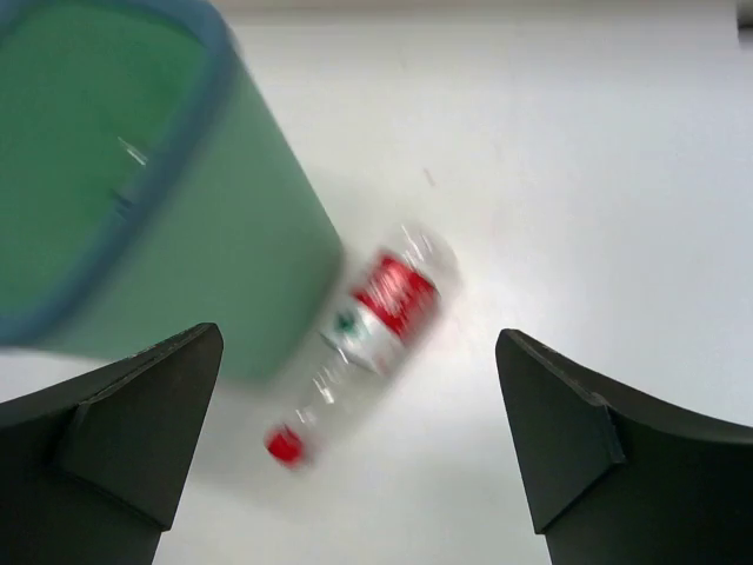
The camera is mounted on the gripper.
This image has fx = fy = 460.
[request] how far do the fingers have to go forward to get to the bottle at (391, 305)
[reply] 14.6 centimeters
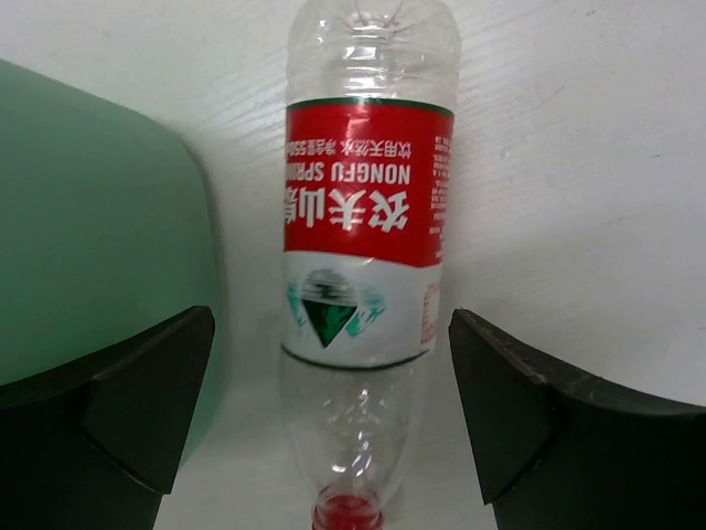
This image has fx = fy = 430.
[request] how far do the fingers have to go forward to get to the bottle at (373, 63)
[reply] 5.1 centimeters
